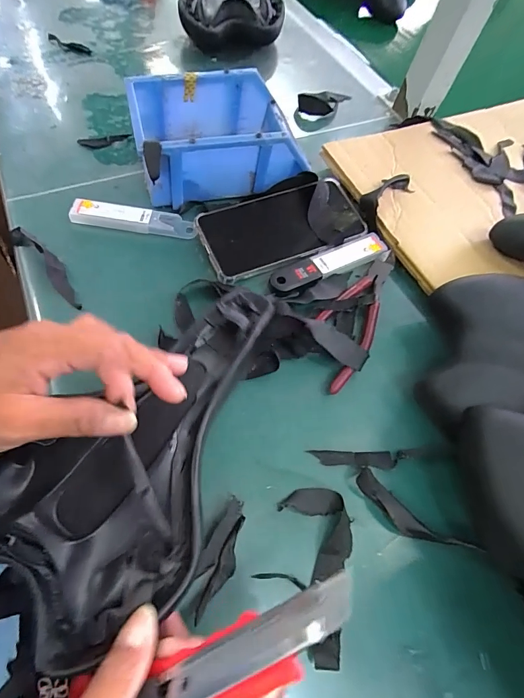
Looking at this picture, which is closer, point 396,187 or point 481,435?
point 481,435

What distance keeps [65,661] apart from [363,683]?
17.5 centimetres

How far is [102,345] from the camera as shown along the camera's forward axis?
19.2 centimetres

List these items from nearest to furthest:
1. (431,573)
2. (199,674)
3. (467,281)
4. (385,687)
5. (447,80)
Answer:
(199,674) → (385,687) → (431,573) → (467,281) → (447,80)

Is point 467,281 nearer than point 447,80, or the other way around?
point 467,281

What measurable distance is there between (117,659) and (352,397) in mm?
232

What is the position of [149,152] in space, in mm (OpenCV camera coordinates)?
(-104, -177, 332)

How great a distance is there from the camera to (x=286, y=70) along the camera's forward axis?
1.889ft

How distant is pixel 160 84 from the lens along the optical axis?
381 mm

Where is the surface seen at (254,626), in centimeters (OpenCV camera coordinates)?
(-0.6, 12.8, 18.4)

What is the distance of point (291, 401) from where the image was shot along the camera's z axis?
325 mm

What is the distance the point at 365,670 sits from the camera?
0.828 feet

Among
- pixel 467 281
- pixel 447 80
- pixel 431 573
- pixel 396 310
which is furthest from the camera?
pixel 447 80

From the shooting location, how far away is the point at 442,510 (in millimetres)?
304

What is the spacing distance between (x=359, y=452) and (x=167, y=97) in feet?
1.30

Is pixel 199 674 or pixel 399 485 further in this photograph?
pixel 399 485

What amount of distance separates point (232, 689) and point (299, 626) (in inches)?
1.54

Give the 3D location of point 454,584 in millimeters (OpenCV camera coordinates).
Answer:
(125, 157, 284)

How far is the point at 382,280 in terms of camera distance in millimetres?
389

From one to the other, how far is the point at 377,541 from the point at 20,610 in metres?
0.35

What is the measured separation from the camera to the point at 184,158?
1.155 feet

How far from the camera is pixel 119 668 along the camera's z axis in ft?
0.58

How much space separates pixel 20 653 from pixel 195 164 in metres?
0.50
